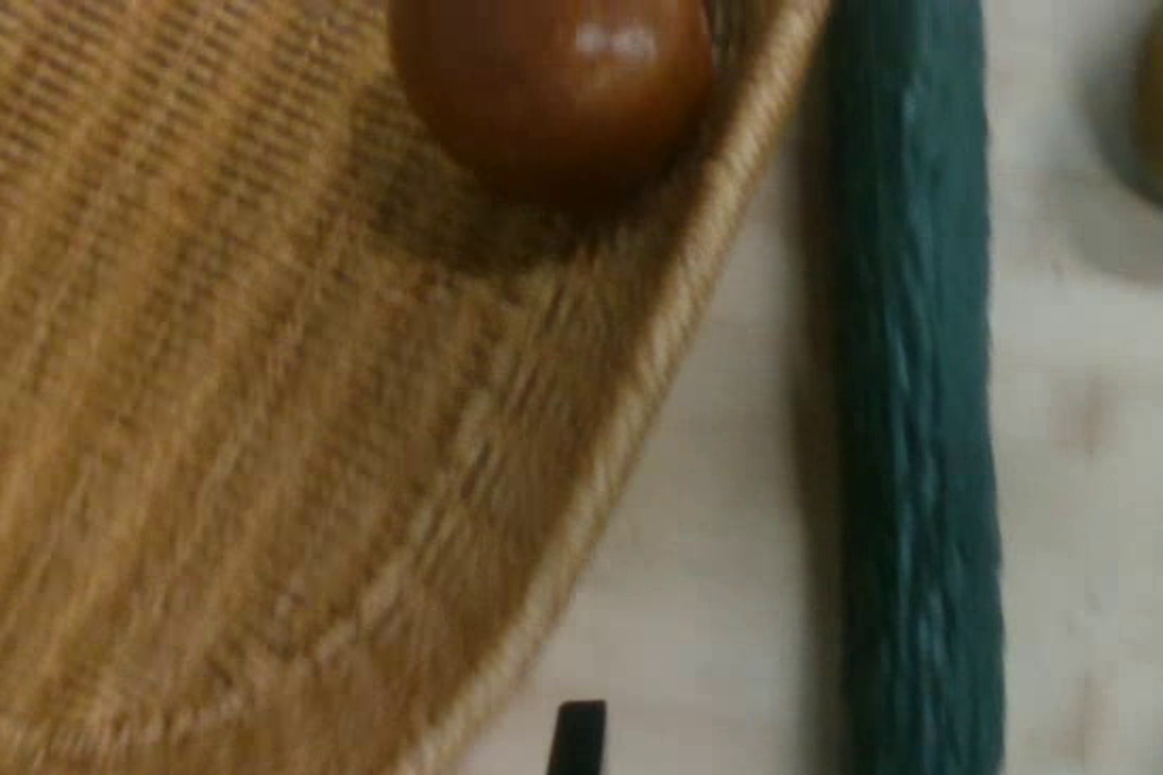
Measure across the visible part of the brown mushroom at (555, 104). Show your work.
Physical size: about 6.4 cm
Opposite edges: (412, 104), (706, 104)
Size in pixels = 706 - 412 = 294 px
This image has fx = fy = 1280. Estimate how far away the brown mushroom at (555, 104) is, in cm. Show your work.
Distance from the camera = focal length * physical size / size in pixels = 1280 * 6.4 / 294 = 27.9 cm
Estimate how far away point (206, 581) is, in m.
0.302
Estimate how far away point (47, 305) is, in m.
0.315
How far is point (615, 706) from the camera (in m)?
0.298
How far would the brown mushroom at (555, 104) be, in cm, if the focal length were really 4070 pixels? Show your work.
Distance from the camera = focal length * physical size / size in pixels = 4070 * 6.4 / 294 = 88.6 cm
